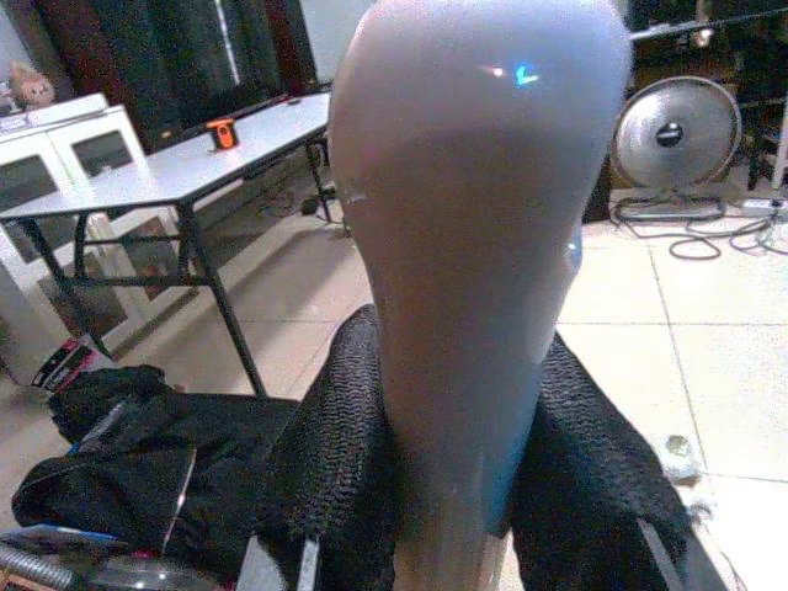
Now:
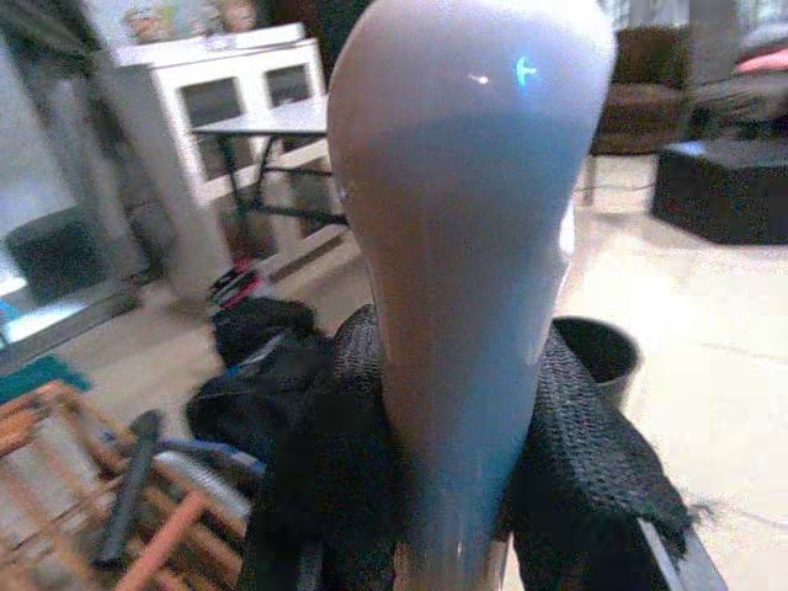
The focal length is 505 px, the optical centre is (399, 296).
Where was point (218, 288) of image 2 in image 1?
[47, 372]
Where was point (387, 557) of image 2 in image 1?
on the gripper
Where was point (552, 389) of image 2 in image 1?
on the gripper
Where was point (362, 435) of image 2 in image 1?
on the gripper
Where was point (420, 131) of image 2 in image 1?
moved
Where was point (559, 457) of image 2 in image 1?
on the gripper
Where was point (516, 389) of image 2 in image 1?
on the gripper
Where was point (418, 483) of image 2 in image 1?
on the gripper
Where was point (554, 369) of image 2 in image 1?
on the gripper
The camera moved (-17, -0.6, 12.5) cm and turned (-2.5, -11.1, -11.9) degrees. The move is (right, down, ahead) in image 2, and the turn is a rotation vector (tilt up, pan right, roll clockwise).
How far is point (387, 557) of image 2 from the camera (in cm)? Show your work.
Same point in image 1: it moves with the camera, so can't triangulate
Estimated depth ≈ 5.8 cm
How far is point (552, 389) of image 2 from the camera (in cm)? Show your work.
Same point in image 1: it moves with the camera, so can't triangulate
Estimated depth ≈ 6.7 cm
